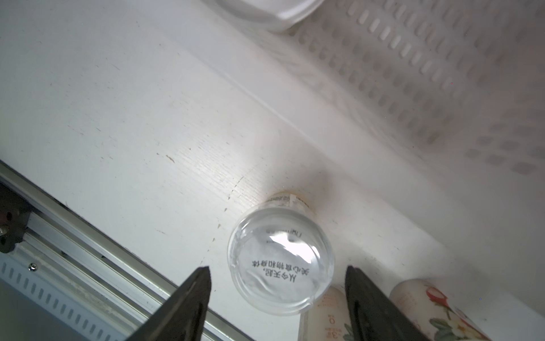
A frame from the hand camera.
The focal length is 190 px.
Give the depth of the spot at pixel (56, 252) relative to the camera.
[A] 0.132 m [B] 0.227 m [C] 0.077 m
[B]
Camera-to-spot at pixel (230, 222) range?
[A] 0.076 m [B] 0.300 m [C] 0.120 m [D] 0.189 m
[D]
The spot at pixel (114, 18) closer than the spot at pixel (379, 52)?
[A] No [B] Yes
[A]
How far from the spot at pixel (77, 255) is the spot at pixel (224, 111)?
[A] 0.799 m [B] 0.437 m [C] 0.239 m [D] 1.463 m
[C]
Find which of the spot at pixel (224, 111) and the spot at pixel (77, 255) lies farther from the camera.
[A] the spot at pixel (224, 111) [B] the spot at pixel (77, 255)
[B]
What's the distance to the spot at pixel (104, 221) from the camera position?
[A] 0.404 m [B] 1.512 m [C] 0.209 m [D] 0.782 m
[C]
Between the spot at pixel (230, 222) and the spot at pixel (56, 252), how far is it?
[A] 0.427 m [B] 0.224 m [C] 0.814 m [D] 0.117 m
[B]
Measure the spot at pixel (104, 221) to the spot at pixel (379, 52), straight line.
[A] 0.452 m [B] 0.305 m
[B]
